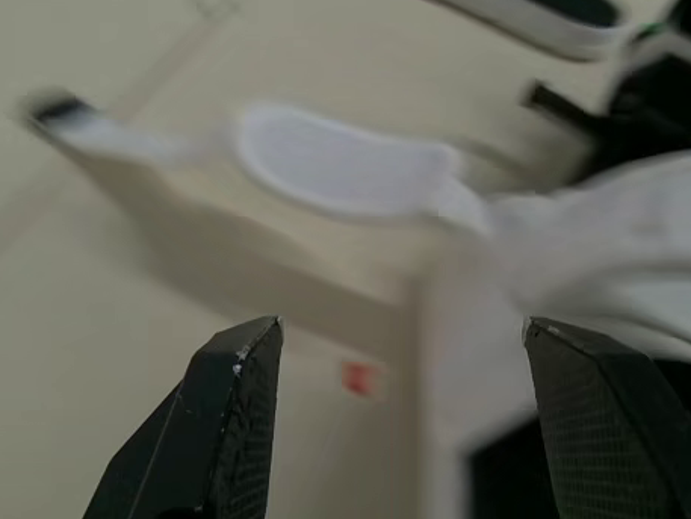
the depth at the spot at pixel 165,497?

0.058 m.

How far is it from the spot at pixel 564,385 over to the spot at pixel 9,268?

0.186 m.

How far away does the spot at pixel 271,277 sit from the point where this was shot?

0.223 m.

